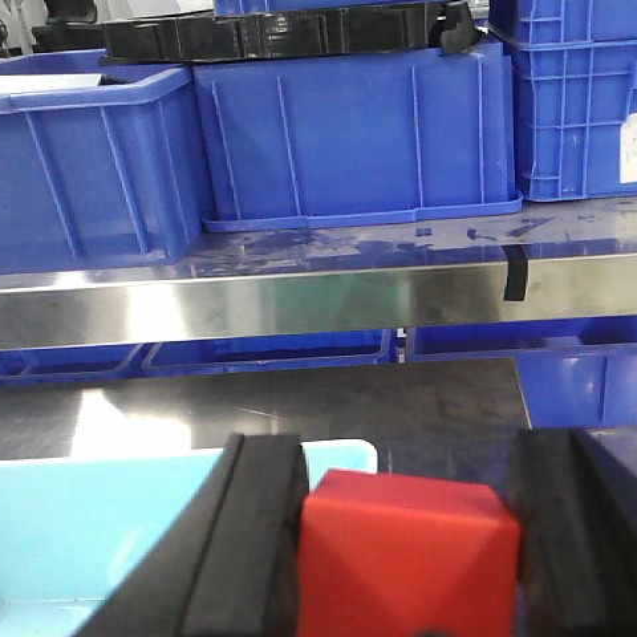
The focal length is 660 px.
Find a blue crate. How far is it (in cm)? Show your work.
Position in the image: (396, 138)
Endpoints: (209, 152), (512, 126)
Size in pixels = sqrt((512 - 209)**2 + (152 - 126)**2) = 304 px
Physical size ~ 32.6 cm
Depth = focal length * physical size / size in pixels = 660 * 32.6 / 304 = 70.8 cm
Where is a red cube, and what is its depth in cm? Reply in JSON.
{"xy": [405, 556], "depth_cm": 9.9}
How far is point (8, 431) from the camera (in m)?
0.571
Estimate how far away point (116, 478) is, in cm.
36.6
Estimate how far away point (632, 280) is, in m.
0.565
